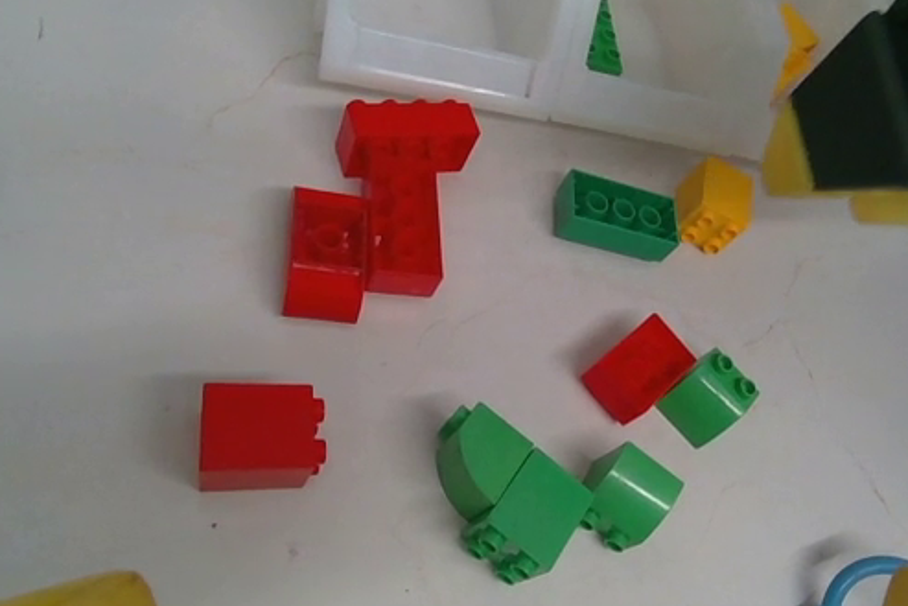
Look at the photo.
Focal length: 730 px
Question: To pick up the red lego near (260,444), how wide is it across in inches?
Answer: 1.5

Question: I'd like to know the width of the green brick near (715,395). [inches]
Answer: 1.6

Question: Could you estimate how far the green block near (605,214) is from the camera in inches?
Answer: 15.0

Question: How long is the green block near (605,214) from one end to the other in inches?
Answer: 2.7

